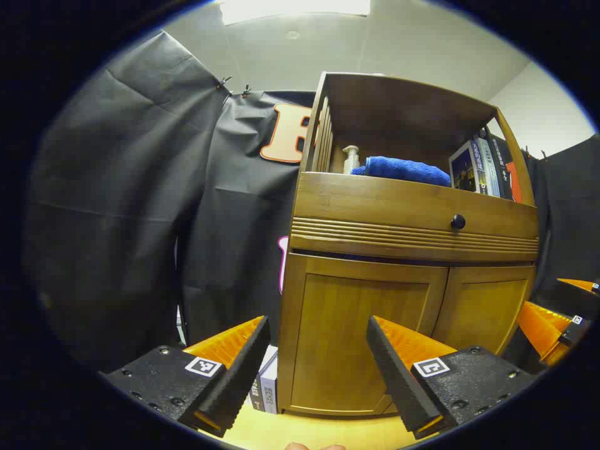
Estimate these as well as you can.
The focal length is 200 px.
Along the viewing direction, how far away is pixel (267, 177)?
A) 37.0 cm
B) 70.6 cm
B

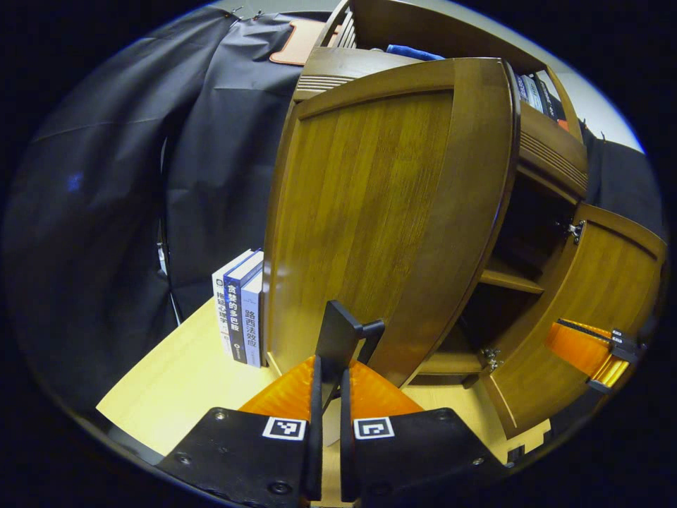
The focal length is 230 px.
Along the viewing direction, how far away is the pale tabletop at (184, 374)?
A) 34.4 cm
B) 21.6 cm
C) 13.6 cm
A

